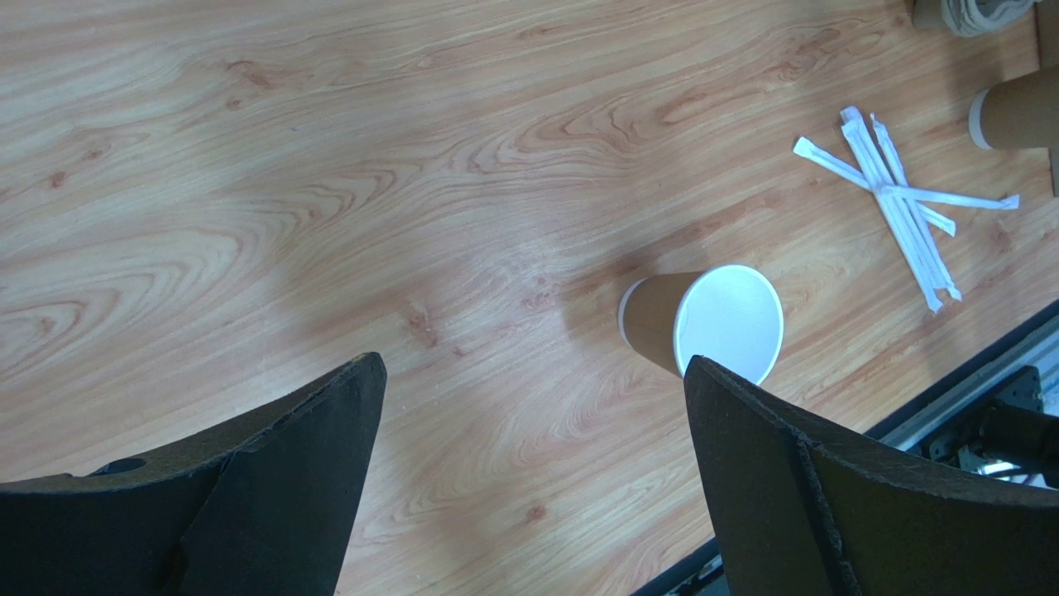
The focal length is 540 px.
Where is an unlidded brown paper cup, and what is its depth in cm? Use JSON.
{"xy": [1013, 121], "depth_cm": 51.9}
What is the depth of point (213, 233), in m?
0.31
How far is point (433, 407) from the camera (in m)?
0.37
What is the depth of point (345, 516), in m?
0.12
